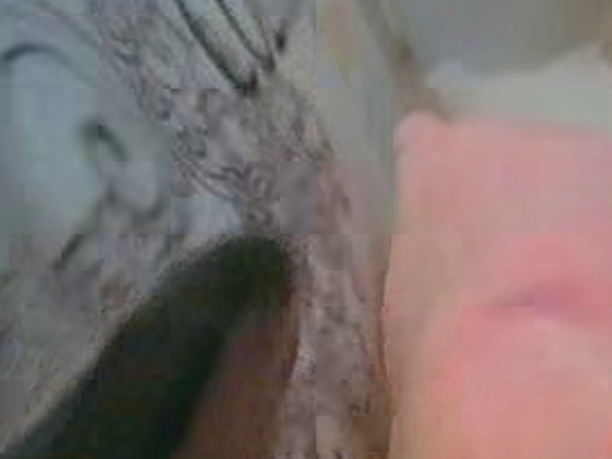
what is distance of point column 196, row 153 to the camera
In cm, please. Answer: 22.6 centimetres
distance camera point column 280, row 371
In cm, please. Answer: 10.3 centimetres
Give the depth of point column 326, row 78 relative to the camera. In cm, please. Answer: 44.7 centimetres
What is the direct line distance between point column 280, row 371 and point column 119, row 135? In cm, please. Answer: 9.9 centimetres
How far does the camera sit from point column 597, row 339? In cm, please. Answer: 18.5 centimetres
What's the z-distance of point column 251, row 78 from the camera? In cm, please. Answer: 31.7 centimetres
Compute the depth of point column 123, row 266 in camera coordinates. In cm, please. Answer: 16.3 centimetres
